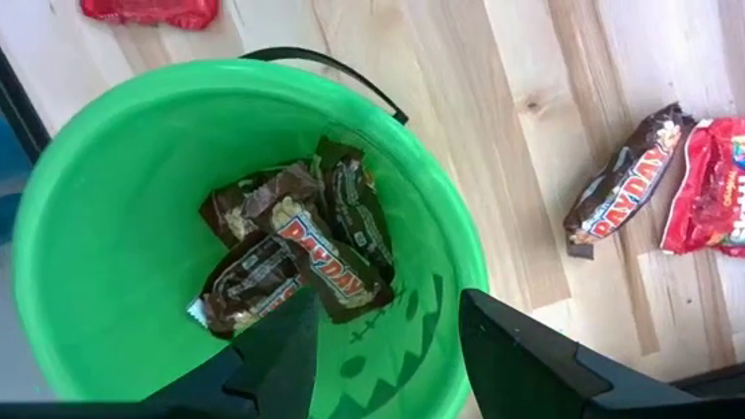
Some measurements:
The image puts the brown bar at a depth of 231 mm.
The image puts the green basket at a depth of 178 mm.
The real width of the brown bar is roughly 28 mm.
